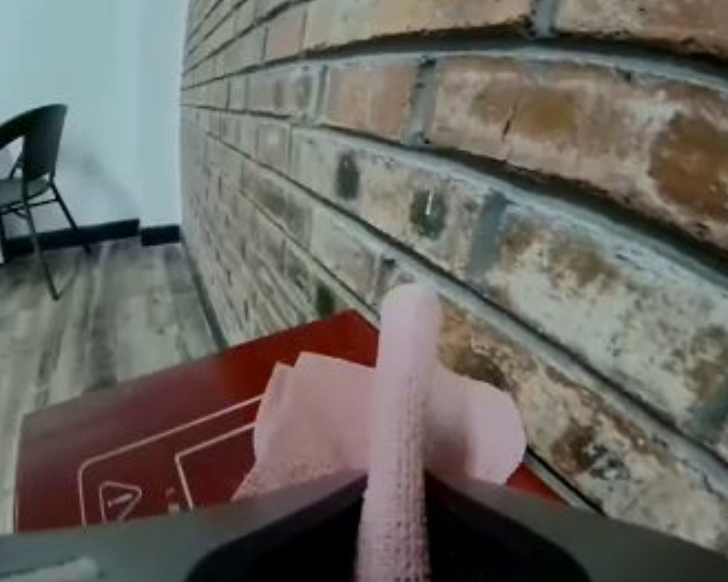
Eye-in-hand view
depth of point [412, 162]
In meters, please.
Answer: 0.180 m
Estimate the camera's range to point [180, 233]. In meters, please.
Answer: 1.570 m
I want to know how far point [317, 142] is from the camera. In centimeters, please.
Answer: 27.1 cm
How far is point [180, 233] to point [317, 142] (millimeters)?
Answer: 1574 mm
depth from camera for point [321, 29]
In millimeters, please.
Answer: 242 mm
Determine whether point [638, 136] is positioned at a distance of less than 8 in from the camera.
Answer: yep
